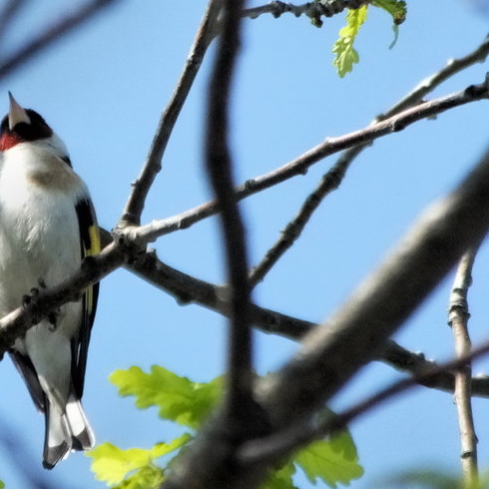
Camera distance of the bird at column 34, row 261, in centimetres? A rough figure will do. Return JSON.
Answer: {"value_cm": 59}
